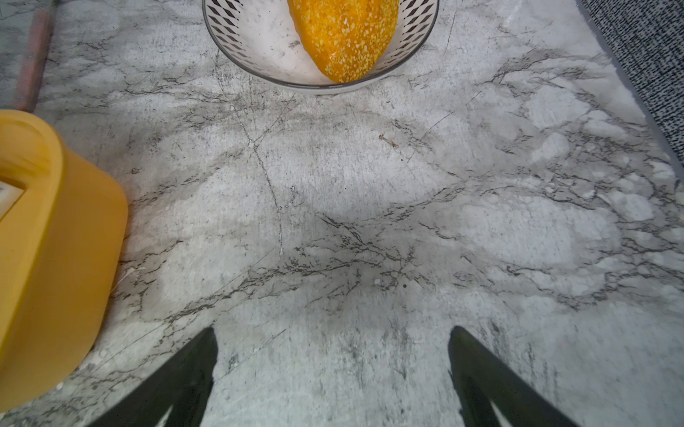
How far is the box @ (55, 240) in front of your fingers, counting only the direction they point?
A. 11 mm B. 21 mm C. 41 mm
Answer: C.
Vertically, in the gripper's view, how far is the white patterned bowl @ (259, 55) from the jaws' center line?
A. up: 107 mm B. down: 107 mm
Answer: A.
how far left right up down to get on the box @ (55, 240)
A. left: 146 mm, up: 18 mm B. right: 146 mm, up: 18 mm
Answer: A.
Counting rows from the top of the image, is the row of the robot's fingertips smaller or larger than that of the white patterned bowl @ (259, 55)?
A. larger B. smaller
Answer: A.
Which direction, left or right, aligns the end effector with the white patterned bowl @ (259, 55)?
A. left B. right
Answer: A.
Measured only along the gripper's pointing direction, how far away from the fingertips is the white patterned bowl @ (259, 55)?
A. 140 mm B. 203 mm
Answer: B.
